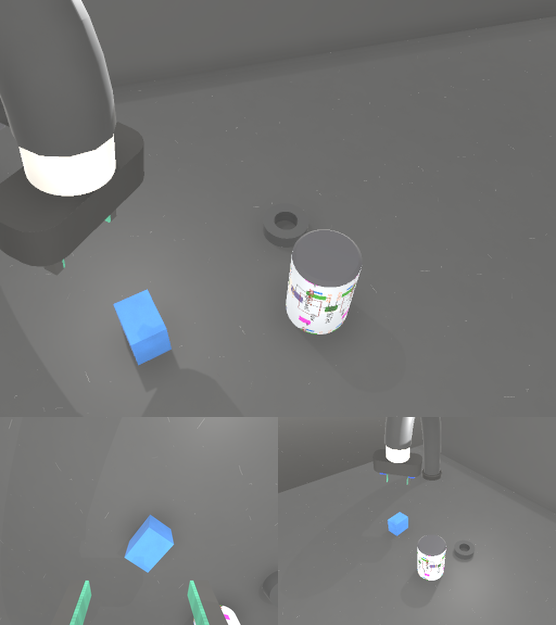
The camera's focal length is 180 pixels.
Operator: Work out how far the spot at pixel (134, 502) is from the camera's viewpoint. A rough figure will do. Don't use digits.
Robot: two hundred fifty-three millimetres
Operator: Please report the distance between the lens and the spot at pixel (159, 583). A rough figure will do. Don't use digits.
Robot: three hundred one millimetres
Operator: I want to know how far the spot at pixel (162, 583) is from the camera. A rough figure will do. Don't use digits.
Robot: three hundred millimetres
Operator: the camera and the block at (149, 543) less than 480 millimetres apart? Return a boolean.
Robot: true
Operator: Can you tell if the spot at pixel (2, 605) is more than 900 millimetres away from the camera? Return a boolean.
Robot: false
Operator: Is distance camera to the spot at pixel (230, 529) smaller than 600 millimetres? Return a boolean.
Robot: true
